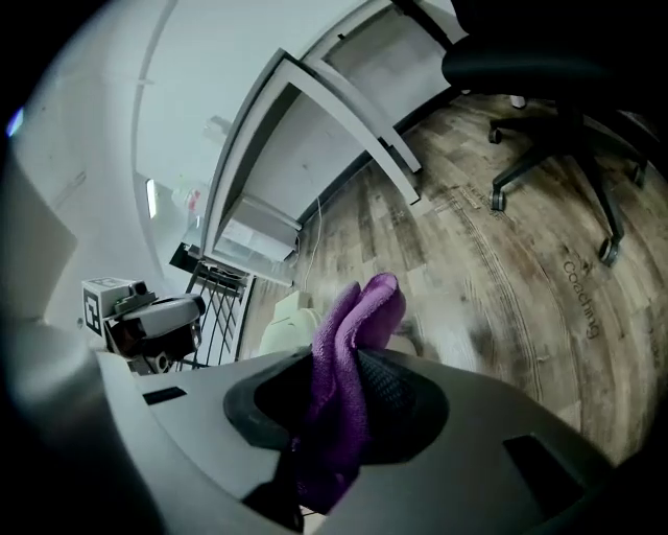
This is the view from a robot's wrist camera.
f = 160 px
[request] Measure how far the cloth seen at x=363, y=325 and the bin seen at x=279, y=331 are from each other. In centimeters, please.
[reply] 20.7 cm
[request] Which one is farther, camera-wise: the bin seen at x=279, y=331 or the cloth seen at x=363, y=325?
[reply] the bin
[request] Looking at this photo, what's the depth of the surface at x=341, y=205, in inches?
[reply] 46.8 in
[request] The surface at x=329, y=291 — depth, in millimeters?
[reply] 886 mm
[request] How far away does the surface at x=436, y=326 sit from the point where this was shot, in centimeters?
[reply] 41.3 cm
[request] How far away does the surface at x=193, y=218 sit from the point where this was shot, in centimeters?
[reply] 209.8 cm
